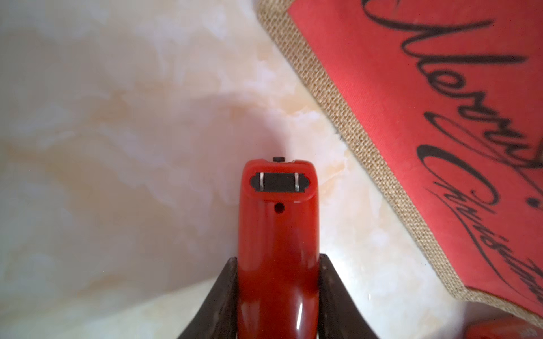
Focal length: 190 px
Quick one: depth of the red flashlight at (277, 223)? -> 6.8 cm
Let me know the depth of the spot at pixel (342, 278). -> 12.1 cm
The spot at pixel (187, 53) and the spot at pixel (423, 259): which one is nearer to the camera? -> The spot at pixel (187, 53)
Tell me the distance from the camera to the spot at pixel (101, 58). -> 7.5 cm
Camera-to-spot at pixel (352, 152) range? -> 11.5 cm
